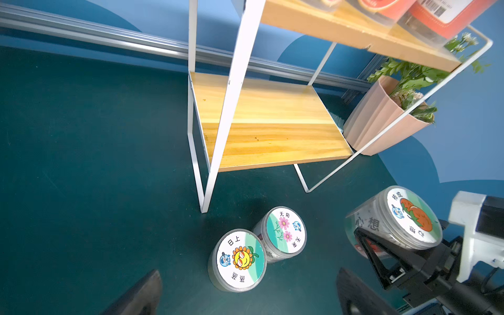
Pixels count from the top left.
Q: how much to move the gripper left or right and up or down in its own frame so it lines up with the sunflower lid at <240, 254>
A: Left: 1.3 centimeters; down: 13.8 centimeters
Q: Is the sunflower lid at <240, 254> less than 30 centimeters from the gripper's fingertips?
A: Yes
